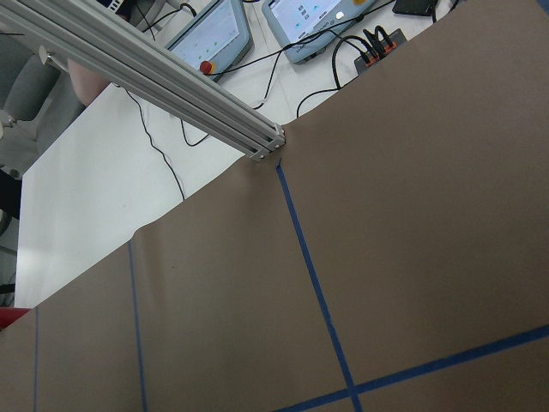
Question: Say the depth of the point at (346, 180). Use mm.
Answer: The depth is 559 millimeters.

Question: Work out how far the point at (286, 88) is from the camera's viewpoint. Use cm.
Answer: It's 81.9 centimeters away.

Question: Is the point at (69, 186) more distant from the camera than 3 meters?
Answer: No

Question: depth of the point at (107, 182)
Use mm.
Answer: About 1168 millimeters.

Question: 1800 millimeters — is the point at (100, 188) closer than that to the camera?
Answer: Yes

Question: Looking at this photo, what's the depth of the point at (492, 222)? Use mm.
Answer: Around 434 millimeters.

